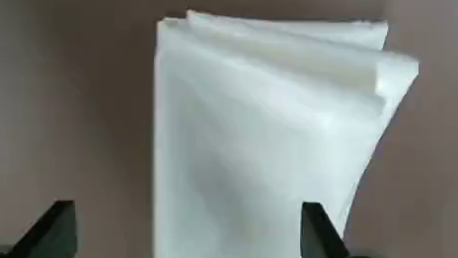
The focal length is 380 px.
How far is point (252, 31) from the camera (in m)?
0.285
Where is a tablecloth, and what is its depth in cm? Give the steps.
Pixel: (273, 147)
Edges: (154, 147), (369, 160)
Span in pixels = sqrt((369 - 154)**2 + (160 - 147)**2) = 215 px
True span ~ 19.4 cm
Distance from the camera = focal length * true span / span in pixels = 380 * 19.4 / 215 = 34.3 cm
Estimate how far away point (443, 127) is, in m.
0.407
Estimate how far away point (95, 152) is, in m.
0.311
